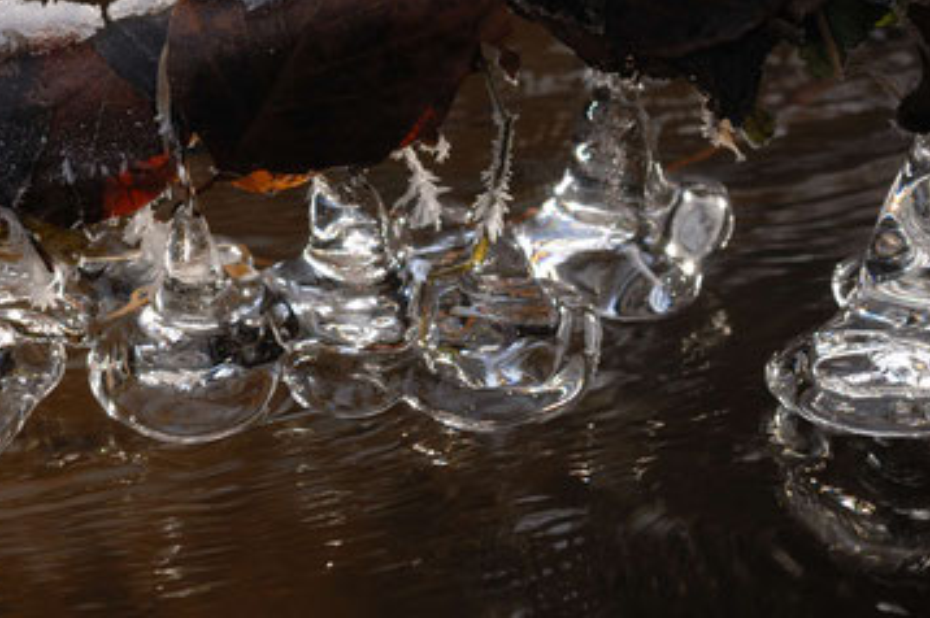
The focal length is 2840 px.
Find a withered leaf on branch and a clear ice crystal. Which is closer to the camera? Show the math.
Withered leaf on branch: at (331, 63), depth: about 47.3 cm
Clear ice crystal: at (346, 305), depth: about 53.0 cm
Comparison: 47.3 < 53.0
Answer: withered leaf on branch
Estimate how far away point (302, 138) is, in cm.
48.0
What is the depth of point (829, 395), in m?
0.51
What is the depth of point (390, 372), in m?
0.53
